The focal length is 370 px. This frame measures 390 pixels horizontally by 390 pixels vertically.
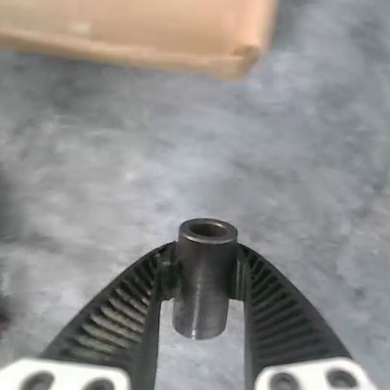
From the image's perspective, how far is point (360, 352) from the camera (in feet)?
0.483

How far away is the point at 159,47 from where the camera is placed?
0.136 m

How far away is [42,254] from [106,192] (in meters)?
0.037

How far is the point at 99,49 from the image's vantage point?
111 mm

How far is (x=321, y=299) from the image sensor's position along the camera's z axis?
0.146m

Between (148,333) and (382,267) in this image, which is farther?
(382,267)

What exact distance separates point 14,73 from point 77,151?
0.123ft

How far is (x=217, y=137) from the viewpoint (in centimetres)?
14.1

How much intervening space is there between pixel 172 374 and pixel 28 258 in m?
0.076

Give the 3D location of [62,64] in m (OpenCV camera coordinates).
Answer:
(-0.050, -0.049, 0.143)

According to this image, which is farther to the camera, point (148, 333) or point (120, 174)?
point (120, 174)

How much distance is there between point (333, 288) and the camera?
14.5cm

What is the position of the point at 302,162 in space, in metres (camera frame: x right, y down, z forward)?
(0.041, -0.013, 0.139)

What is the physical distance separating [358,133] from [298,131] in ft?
0.074

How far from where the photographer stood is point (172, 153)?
0.144m

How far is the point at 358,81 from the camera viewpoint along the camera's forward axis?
133 mm
